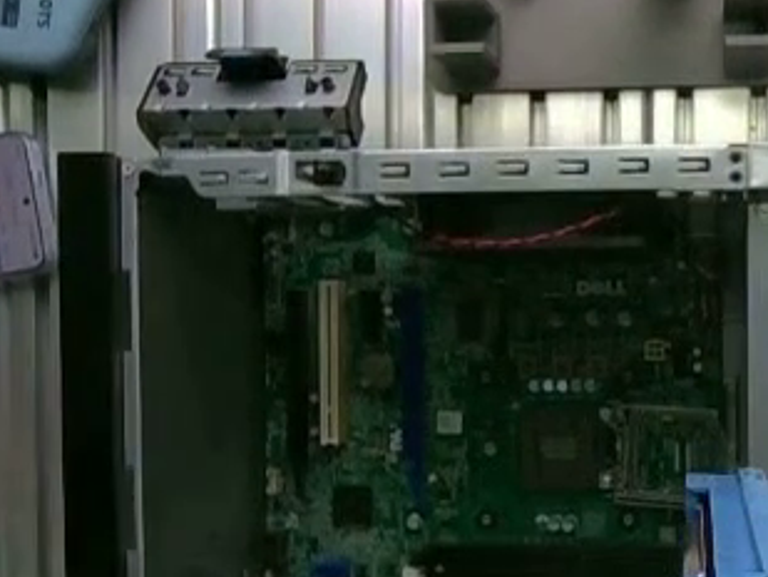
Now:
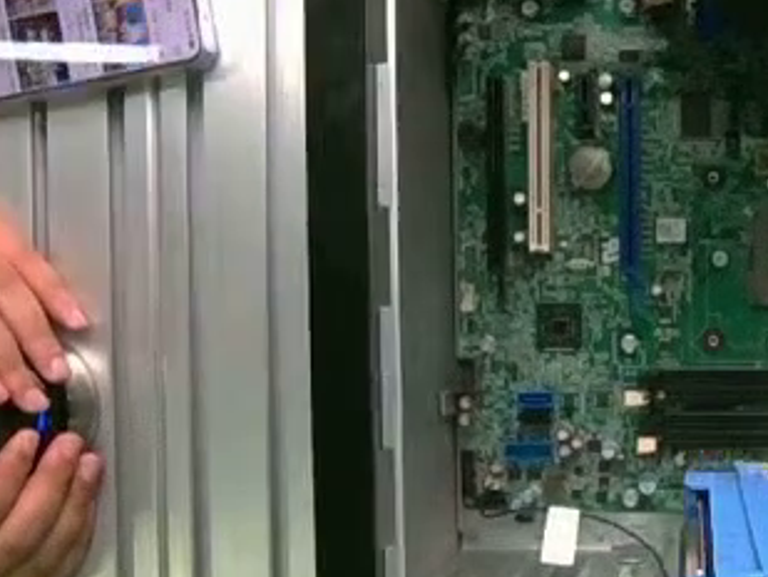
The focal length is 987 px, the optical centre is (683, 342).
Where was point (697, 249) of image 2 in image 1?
[471, 440]
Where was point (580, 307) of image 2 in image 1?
[371, 489]
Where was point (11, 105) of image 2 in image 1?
out of view
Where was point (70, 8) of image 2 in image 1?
out of view
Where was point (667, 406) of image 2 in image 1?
out of view
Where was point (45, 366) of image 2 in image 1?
out of view
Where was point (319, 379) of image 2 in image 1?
out of view
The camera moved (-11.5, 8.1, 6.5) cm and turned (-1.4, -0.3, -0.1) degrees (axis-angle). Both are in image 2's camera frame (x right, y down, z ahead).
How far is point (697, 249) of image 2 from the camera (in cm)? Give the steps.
Same point in image 1: (471, 440)
Lens distortion: small
Without the rotation = (471, 440) rotated by (1.4, 0.3, 0.1) degrees = (477, 415)
Parallax in x = 477 - 697 = -220 px
Pixels from centre = 477 - 683 = -206 px
Depth = (focal length * move right - pixels from centre * move ahead) / parallax = (987 * (-11.5) - (-206) * 6.5) / (-220) = (-11350.5 - (-1339)) / (-220) = -10011.5 / (-220) = 45.5 cm
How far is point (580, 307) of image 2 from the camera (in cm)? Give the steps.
Same point in image 1: (371, 489)
Lens distortion: small
Without the rotation = (371, 489) rotated by (1.4, 0.3, 0.1) degrees = (377, 464)
Parallax in x = 377 - 580 = -203 px
Pixels from centre = 377 - 683 = -306 px
Depth = (focal length * move right - pixels from centre * move ahead) / parallax = (987 * (-11.5) - (-306) * 6.5) / (-203) = (-11350.5 - (-1989)) / (-203) = -9361.5 / (-203) = 46.1 cm
